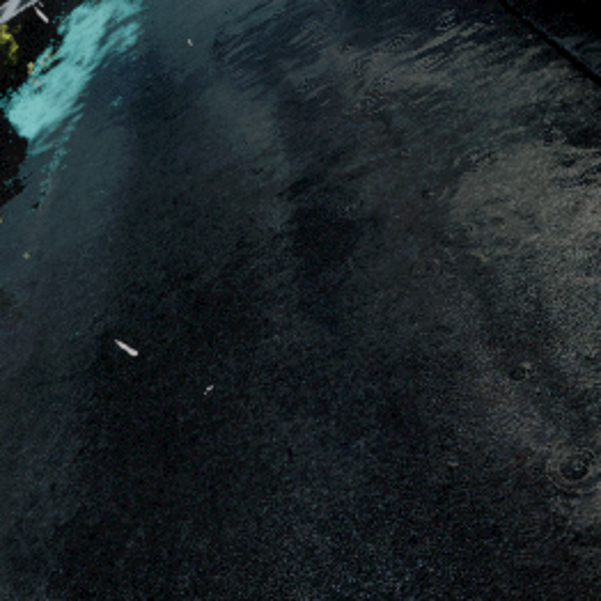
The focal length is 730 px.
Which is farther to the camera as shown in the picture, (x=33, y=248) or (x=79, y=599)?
(x=33, y=248)

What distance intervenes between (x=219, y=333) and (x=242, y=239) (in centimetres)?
111

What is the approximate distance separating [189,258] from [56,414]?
177 cm

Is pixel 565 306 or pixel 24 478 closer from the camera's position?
pixel 565 306

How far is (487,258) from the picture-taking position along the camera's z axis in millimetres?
4792

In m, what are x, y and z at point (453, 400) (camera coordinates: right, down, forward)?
(0.79, 0.55, 4.08)

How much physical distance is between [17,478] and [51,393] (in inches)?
32.4

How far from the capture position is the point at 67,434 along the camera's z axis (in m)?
5.23

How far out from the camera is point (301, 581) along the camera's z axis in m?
3.62

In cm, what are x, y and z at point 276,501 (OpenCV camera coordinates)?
(-15, 112, 404)

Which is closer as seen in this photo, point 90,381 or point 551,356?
point 551,356

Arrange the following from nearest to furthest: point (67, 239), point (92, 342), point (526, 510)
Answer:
point (526, 510)
point (92, 342)
point (67, 239)

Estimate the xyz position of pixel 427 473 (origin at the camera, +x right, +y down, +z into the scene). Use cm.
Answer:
(62, 88, 380)

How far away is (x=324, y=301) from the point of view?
16.8 ft

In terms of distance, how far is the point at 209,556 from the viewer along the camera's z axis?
3.94 m

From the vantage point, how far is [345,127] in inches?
268

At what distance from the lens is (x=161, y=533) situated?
4190mm

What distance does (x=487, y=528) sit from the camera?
11.4 ft

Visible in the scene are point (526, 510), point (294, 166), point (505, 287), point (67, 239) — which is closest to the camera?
point (526, 510)

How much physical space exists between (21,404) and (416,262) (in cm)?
332

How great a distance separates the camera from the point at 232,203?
6.70m

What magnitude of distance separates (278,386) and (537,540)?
186 centimetres

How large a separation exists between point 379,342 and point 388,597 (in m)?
1.65
